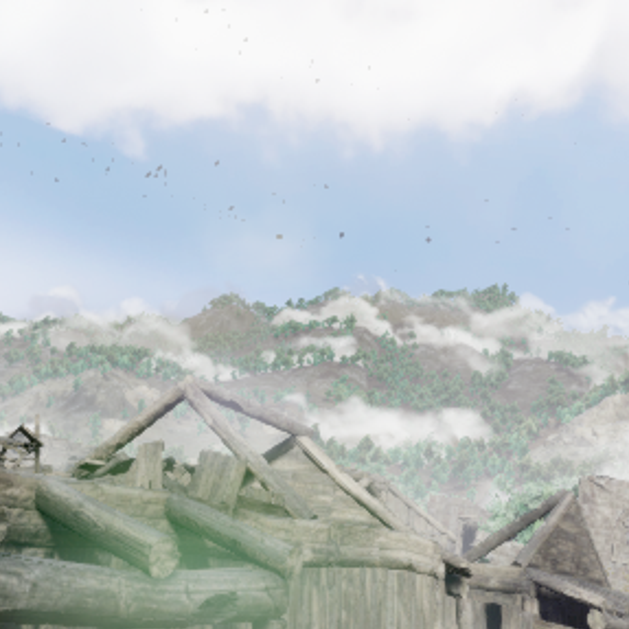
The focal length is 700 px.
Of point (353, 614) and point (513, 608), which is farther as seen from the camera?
point (513, 608)

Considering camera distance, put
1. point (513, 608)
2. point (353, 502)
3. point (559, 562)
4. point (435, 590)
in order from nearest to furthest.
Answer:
point (435, 590)
point (353, 502)
point (513, 608)
point (559, 562)

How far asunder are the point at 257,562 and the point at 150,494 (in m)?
2.03

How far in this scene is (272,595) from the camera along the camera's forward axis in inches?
344

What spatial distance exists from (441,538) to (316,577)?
38356 mm

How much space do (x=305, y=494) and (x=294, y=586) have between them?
23.9ft

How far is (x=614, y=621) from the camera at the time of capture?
22.3m

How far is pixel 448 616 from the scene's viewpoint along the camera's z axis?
2428cm

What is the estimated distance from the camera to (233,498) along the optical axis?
11.8m

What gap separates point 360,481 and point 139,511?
23955mm

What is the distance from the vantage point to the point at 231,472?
12.0m

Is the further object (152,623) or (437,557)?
(437,557)

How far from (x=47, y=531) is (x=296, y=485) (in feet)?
40.9

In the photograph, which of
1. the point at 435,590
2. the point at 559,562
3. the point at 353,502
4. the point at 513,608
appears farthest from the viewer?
the point at 559,562

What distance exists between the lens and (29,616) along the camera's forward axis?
19.9 feet

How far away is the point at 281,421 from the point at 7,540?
1249 cm

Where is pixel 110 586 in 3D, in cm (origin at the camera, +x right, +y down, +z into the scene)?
(-205, 274, 677)

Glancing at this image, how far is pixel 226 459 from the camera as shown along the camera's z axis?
12113 mm

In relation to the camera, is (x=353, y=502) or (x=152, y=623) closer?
(x=152, y=623)

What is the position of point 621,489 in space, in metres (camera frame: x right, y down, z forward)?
(17.09, 10.16, 41.38)

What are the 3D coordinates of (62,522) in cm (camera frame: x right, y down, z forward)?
(-309, 257, 821)

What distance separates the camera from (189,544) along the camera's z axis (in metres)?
10.6

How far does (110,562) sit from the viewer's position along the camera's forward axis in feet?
31.0
